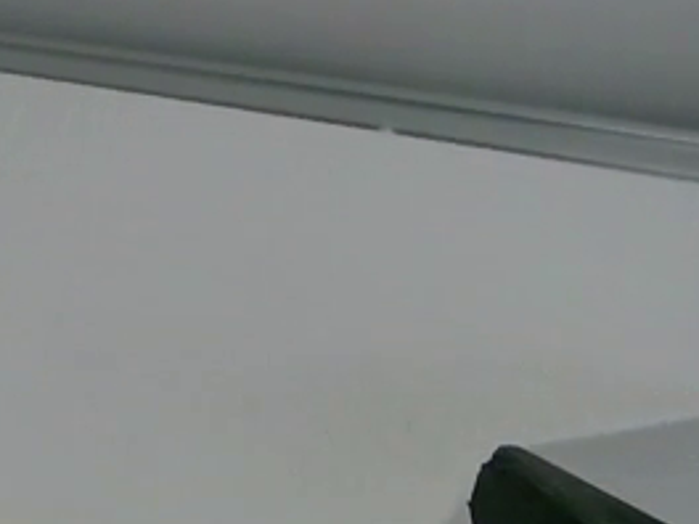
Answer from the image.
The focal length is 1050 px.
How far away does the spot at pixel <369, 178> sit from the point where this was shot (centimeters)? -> 73.9 cm
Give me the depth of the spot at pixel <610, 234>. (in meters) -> 0.694 m
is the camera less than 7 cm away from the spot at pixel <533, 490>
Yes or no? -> no
